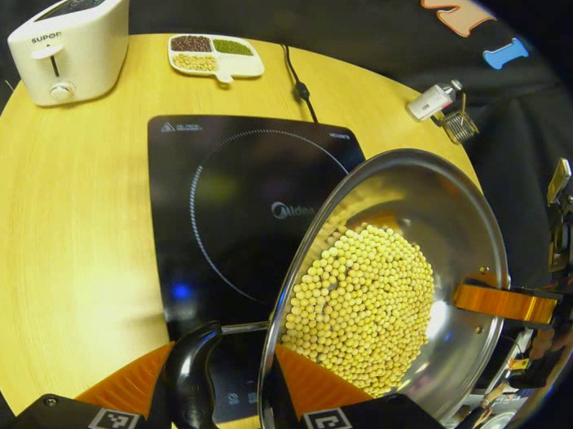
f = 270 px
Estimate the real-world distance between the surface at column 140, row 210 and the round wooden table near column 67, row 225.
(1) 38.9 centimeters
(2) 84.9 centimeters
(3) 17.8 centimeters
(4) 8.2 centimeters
4
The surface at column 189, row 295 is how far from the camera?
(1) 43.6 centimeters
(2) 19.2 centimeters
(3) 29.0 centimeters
2
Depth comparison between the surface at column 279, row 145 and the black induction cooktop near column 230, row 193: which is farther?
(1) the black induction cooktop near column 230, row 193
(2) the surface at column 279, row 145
2
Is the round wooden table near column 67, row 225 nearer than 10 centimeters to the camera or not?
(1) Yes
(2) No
2
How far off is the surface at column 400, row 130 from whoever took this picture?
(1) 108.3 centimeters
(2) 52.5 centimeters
2
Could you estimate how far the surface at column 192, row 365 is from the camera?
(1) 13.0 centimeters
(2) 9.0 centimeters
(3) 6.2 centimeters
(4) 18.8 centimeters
2
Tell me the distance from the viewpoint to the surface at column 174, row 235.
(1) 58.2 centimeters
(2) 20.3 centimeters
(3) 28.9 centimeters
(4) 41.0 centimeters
2
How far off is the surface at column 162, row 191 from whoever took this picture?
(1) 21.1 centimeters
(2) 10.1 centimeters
1
